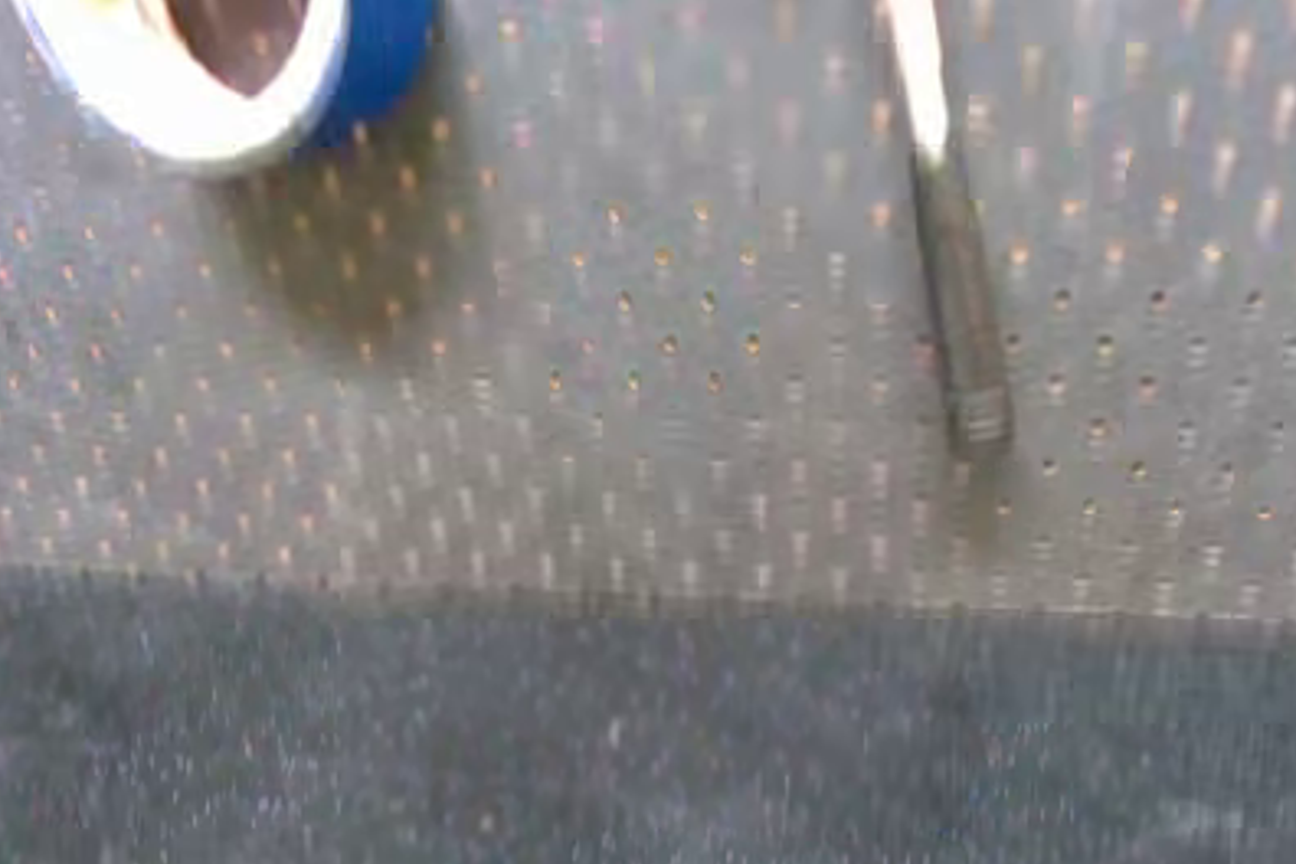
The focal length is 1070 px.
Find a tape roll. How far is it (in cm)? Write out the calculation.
Position in the image: (240, 76)
Endpoints: (67, 83), (410, 83)
Size in pixels = 410 - 67 = 343 px
True size ≈ 9.7 cm
Depth = focal length * true size / size in pixels = 1070 * 9.7 / 343 = 30.3 cm
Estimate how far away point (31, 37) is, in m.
0.319
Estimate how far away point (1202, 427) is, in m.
0.321
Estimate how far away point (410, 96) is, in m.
0.310
